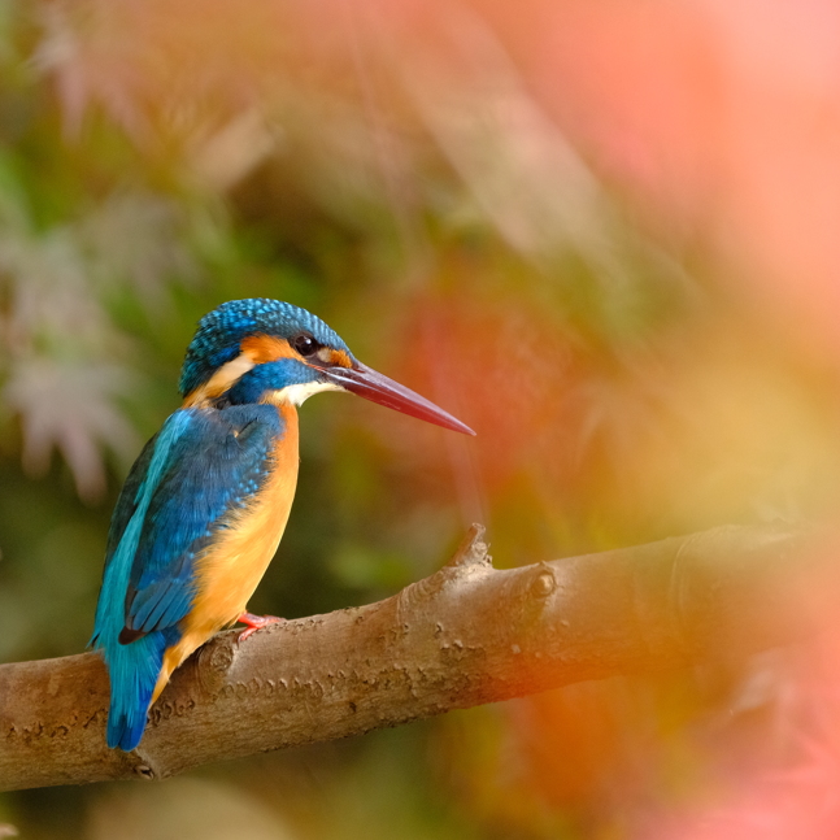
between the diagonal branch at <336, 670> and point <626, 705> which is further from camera That would be point <626, 705>.
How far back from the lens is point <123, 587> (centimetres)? Somewhere near 53.2 centimetres.
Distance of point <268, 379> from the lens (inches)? I'd say 22.2 inches.
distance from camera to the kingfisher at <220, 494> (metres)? Close to 0.541 metres.
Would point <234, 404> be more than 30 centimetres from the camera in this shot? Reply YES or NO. YES
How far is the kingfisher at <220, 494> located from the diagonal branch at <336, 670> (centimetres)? That's roughly 6.6 centimetres.
